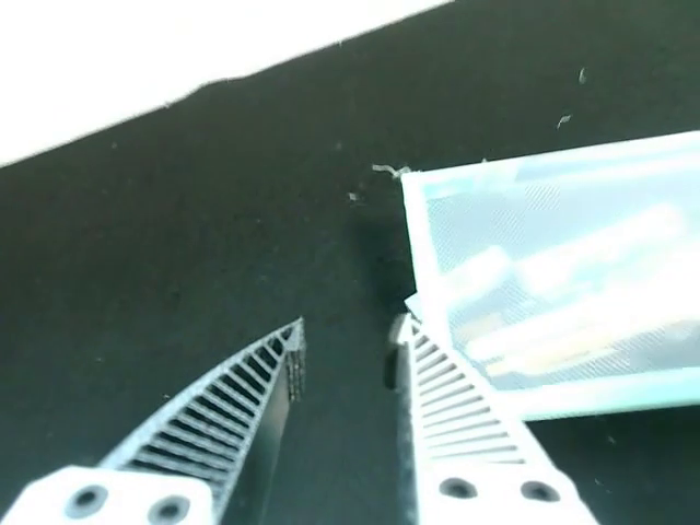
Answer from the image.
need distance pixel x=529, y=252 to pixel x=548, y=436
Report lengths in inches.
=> 4.1 inches
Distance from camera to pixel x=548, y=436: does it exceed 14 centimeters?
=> Yes
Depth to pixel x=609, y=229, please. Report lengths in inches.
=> 10.9 inches
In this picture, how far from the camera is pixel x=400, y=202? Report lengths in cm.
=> 34.2 centimeters
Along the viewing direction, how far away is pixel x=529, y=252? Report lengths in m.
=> 0.286 meters
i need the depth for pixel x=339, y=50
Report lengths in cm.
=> 49.4 centimeters
